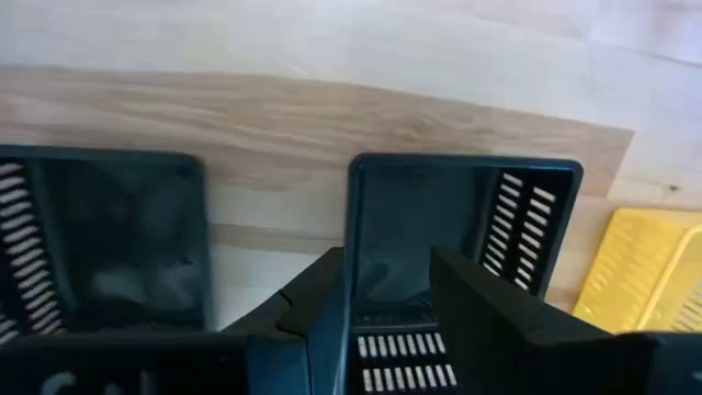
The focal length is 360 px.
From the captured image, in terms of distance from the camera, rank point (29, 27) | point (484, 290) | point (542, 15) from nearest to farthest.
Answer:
1. point (484, 290)
2. point (29, 27)
3. point (542, 15)

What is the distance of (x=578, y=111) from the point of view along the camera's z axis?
216 millimetres

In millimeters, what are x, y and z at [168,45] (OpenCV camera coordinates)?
(-92, -77, 175)

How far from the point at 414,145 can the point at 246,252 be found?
4.86 inches

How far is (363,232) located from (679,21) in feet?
0.723

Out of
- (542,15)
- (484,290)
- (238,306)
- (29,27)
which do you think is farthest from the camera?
(238,306)

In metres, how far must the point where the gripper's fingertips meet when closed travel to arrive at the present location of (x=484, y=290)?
0.039

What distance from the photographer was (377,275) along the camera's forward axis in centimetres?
24.0

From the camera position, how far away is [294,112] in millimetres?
195

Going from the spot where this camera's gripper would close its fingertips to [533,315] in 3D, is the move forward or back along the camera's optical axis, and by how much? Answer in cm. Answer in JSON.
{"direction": "back", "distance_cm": 4.6}

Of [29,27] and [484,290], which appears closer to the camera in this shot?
[484,290]

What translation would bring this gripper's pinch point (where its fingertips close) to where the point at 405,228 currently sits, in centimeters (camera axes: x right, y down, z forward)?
(2.3, -0.1, 11.9)

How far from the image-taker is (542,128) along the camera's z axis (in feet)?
0.714

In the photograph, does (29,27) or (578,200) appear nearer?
(29,27)

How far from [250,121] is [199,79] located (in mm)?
32

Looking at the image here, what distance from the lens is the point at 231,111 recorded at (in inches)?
7.50

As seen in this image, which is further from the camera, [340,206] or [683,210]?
[683,210]

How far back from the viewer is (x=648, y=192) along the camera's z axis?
0.245 meters

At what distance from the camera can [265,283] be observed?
23.4 cm

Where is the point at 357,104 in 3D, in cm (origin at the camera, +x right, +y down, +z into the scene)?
(0.2, -5.4, 19.8)

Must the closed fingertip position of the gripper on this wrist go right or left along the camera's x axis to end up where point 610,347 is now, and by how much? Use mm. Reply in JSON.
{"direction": "right", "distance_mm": 19}

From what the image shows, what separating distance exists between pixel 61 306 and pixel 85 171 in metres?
0.091

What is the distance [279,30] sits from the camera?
179 mm

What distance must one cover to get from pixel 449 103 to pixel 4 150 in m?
0.216

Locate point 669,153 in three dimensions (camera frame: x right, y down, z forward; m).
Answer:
(0.211, -0.032, 0.235)

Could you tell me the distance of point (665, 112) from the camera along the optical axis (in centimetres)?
22.4

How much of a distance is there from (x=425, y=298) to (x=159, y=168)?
18.9cm
